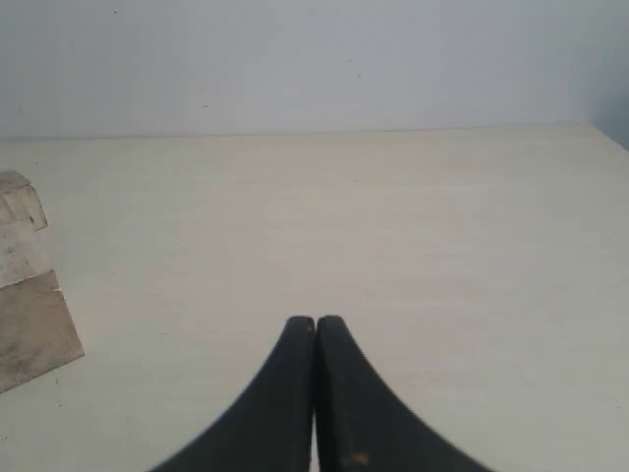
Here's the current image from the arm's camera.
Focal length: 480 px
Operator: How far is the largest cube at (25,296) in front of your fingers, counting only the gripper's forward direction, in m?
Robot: Estimated 0.166 m.
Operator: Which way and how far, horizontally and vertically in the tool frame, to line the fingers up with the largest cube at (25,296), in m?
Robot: The gripper should go 0.175 m to the left and 0.079 m down.
